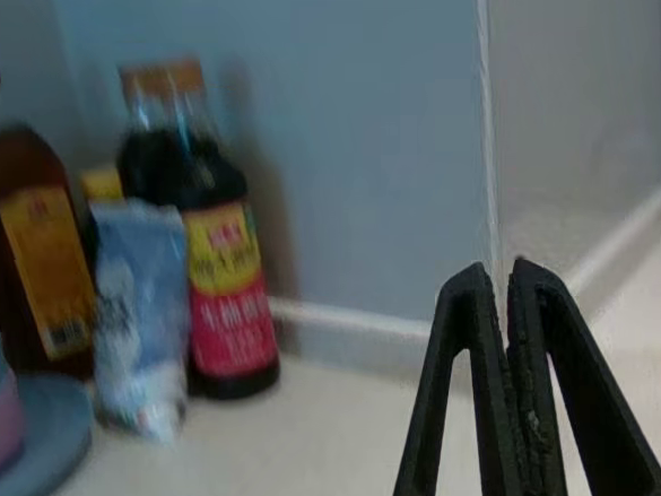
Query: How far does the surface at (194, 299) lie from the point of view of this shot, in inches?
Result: 21.7 inches
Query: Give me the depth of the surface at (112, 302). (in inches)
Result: 21.7 inches
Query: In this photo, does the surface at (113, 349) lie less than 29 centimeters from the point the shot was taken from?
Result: no
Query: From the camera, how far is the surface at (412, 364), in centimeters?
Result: 55.8 centimeters
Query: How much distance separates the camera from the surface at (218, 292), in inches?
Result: 21.6 inches
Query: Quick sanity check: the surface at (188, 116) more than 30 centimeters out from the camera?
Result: yes
